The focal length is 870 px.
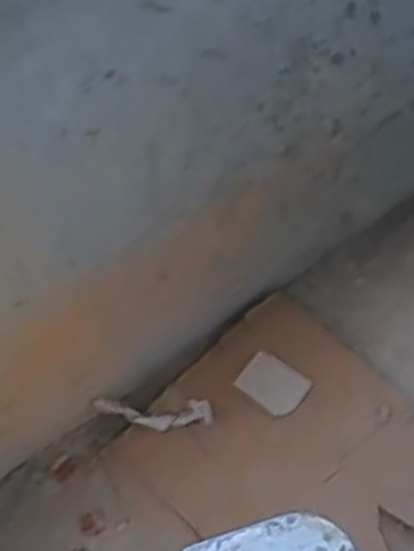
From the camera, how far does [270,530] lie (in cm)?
62.7

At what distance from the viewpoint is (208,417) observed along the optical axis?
1.602m

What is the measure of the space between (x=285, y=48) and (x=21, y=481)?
0.914 metres

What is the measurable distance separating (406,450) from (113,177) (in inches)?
28.93

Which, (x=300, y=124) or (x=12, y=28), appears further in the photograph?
(x=300, y=124)

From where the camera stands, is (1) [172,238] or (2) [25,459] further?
(2) [25,459]

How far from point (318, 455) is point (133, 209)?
1.777ft

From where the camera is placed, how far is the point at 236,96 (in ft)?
4.233

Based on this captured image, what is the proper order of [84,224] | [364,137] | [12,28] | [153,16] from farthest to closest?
[364,137] > [84,224] > [153,16] > [12,28]

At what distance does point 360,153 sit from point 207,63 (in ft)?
1.574

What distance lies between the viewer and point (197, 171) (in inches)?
53.00

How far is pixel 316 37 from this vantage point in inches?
50.98

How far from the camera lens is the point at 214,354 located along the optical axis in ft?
5.540

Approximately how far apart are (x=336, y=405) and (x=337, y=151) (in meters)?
0.461

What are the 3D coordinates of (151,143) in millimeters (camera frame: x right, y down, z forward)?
(-76, -181, 1241)

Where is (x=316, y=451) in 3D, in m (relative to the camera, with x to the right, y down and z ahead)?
(0.193, 0.313, 1.506)

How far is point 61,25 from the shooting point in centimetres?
104.0

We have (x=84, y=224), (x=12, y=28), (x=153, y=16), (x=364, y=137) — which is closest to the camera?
(x=12, y=28)

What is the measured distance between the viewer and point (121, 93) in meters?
1.167

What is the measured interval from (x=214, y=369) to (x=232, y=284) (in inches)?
6.76

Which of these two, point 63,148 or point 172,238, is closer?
point 63,148

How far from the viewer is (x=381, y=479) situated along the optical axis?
4.849 feet

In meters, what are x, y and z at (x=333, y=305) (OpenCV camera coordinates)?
(0.249, 0.059, 1.697)
